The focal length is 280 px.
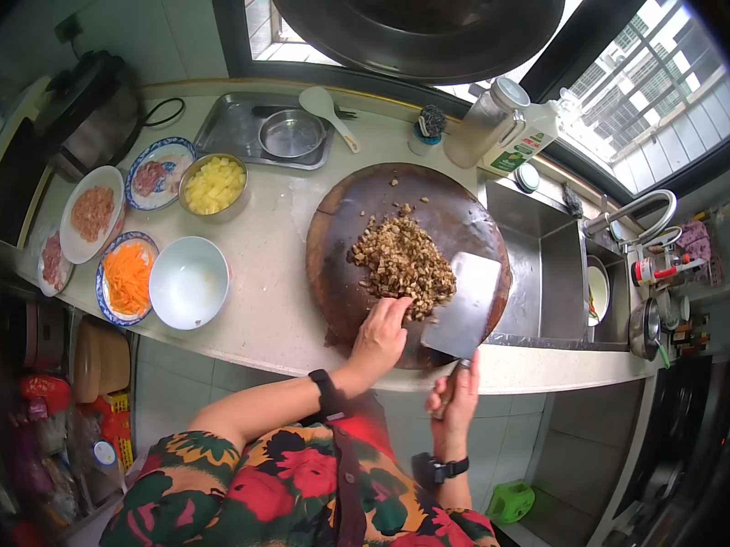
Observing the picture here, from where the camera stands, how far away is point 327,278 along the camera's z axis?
1.450 ft

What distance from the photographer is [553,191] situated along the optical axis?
0.66 m

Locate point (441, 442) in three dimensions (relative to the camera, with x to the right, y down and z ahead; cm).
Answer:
(11.9, 25.6, 35.8)

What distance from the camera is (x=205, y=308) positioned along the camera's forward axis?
0.42 metres

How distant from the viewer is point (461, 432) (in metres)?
0.35

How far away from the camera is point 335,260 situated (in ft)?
1.48

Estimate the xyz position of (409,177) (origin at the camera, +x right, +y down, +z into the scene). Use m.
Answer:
(0.087, -0.183, 0.512)

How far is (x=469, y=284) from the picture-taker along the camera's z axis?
466 mm

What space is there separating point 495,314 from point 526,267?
0.44 metres

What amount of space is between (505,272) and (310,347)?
0.39 metres

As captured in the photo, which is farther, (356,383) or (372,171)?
(372,171)

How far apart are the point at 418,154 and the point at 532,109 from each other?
0.28 m

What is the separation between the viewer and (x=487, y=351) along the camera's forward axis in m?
0.51

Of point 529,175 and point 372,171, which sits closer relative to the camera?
point 372,171

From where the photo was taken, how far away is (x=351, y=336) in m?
0.43

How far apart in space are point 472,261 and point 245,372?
117.9 centimetres

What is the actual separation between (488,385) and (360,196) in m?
0.45

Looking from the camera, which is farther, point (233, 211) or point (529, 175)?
point (529, 175)

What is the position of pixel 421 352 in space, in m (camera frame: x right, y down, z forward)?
(0.099, 0.138, 0.469)

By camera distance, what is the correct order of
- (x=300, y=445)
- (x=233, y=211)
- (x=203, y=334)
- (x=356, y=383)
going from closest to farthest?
(x=300, y=445), (x=356, y=383), (x=203, y=334), (x=233, y=211)

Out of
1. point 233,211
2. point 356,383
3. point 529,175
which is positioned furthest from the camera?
point 529,175

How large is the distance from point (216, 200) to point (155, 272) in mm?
169

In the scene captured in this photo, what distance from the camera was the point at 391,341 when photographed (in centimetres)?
37.0
